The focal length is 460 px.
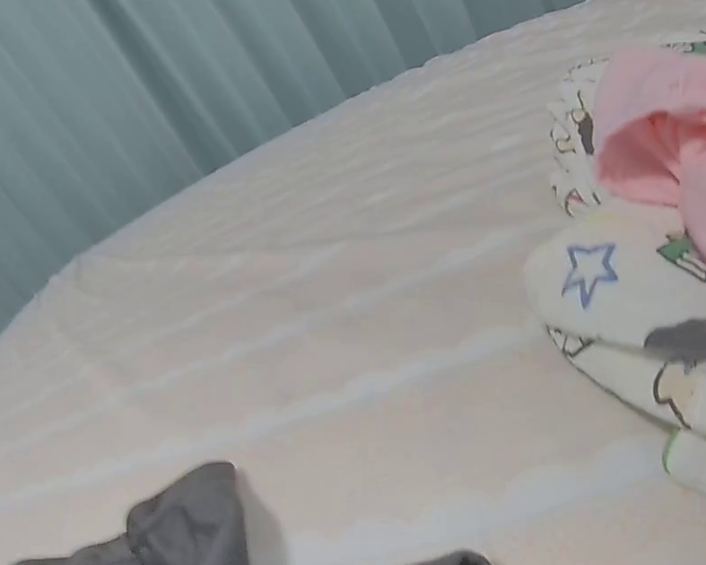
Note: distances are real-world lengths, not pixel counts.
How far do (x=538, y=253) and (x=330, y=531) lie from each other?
4.99 inches

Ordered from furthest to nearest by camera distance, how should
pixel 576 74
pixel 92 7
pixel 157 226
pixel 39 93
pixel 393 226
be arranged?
pixel 39 93
pixel 92 7
pixel 157 226
pixel 393 226
pixel 576 74

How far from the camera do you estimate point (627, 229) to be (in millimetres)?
163

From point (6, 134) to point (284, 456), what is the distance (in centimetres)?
188.2

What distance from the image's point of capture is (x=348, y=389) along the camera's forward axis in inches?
8.11

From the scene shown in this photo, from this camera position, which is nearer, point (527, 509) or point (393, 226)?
point (527, 509)

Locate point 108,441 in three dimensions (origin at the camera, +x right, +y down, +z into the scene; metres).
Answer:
(-0.157, 0.098, 0.261)

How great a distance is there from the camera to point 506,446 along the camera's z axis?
0.147m

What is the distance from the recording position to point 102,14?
1.264m

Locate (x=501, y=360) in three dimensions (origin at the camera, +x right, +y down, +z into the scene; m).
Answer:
(0.059, 0.029, 0.182)

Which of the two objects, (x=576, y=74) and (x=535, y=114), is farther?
(x=535, y=114)

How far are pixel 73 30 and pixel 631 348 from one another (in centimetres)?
171.1

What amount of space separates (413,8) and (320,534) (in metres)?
1.427

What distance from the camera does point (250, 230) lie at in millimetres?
501

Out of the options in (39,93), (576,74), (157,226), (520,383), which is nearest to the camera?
(520,383)

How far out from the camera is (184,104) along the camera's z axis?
1410mm

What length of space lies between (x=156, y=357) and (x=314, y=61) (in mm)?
1233

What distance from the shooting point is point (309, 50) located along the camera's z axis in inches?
52.50

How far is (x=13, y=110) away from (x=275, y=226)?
1572 mm

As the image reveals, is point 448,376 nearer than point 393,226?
Yes

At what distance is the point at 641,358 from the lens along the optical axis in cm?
12.9

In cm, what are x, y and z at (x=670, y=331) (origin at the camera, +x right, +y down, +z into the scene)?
(9.1, 0.9, 12.3)

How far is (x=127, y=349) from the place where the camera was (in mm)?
379
